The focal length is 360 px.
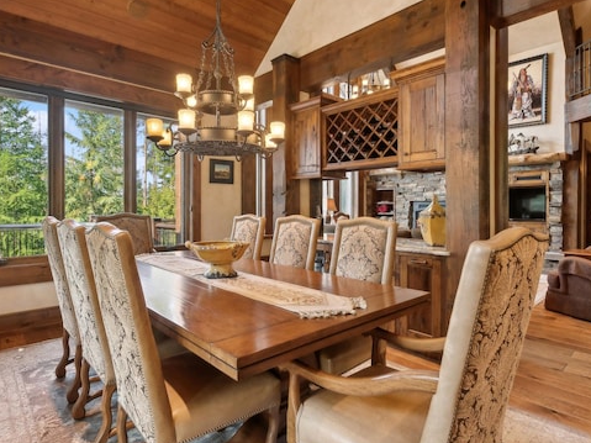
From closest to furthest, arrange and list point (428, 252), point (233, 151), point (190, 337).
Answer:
point (190, 337)
point (233, 151)
point (428, 252)

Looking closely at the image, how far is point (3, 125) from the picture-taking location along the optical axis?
10.8ft

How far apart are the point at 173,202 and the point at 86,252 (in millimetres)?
3285

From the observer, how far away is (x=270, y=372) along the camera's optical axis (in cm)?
153

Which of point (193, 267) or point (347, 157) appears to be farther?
point (347, 157)

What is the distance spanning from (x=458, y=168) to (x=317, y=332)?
2064mm

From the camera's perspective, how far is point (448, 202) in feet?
9.47

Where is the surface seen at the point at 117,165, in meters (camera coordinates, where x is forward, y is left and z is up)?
(3.98, 2.07, 0.64)

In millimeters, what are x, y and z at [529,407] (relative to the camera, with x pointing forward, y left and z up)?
(2246, -1371, -1093)

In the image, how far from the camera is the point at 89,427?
189cm

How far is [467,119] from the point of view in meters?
2.74

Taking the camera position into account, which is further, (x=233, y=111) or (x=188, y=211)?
(x=188, y=211)

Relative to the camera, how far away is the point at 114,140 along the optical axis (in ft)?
13.0

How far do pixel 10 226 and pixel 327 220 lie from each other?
6.15 meters

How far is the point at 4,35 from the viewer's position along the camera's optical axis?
3097 mm

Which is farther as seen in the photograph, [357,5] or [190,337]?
[357,5]

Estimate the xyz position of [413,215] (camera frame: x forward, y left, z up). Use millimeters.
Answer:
(8522, -2735, 157)

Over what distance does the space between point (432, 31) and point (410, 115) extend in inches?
28.6

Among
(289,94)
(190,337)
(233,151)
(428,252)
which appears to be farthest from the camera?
(289,94)

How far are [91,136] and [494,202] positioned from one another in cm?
401

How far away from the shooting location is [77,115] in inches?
146

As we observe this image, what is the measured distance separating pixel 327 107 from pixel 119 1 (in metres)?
2.40

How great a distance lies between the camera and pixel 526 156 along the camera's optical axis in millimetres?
6984
